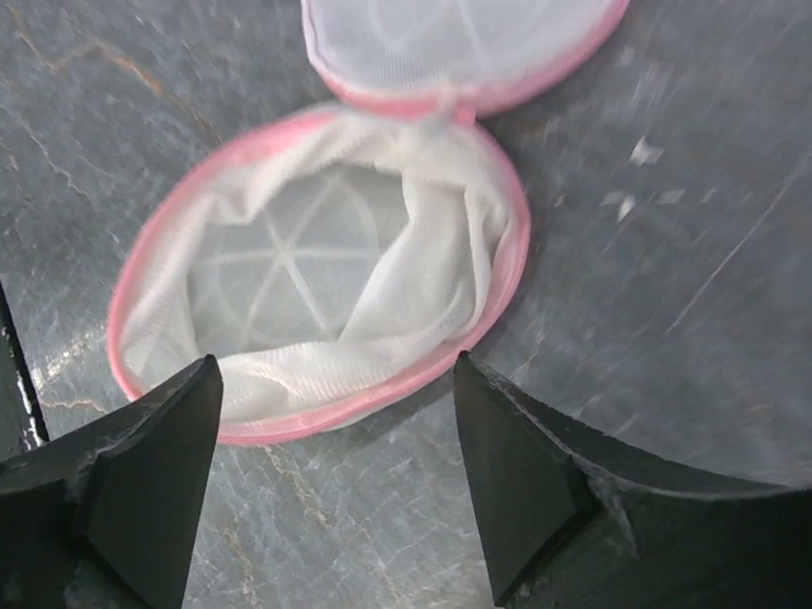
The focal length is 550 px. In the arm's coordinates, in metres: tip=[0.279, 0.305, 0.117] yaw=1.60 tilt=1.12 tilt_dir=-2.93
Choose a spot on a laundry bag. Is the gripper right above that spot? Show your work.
Laundry bag: pixel (324, 267)
Spot straight below the gripper: (415, 385)
Offset right in the picture ≈ -0.046 m
Offset up in the picture ≈ 0.058 m
Picture right, in the arm's axes = (cos(yaw), sin(yaw)) = (cos(1.60), sin(1.60)) = (-0.029, 1.000)
Picture up, in the arm's axes = (-sin(yaw), cos(yaw)) = (-1.000, -0.029)
Move = offset right * picture right + offset up * picture up = -0.046 * (-0.029, 1.000) + 0.058 * (-1.000, -0.029) = (-0.057, -0.048) m
Target = tip + move = (0.279, 0.305) + (-0.057, -0.048) = (0.222, 0.257) m
Distance to move = sqrt((-0.057)^2 + (-0.048)^2) = 0.075 m
Lined up (within 0.02 m)? 0.075 >= 0.02, so no
